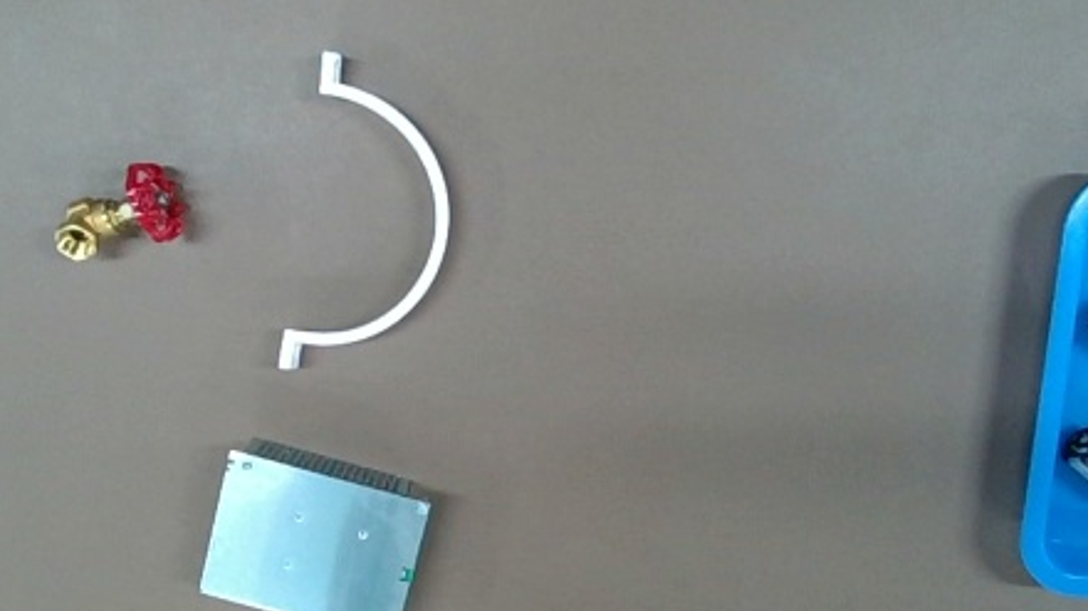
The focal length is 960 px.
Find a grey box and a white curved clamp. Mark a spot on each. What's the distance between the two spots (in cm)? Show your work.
Grey box: pixel (315, 540), depth ≈ 60.5 cm
White curved clamp: pixel (332, 63), depth ≈ 58.0 cm
Difference in the image plane ≈ 29.5 cm
Depth difference = 60.5 - 58.0 = 2.5 cm
Total distance = sqrt(difference in the image plane^2 + depth difference^2) = sqrt(29.5^2 + 2.5^2) = 29.6 cm
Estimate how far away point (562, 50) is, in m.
0.59
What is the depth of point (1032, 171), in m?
0.58
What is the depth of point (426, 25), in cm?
59.1
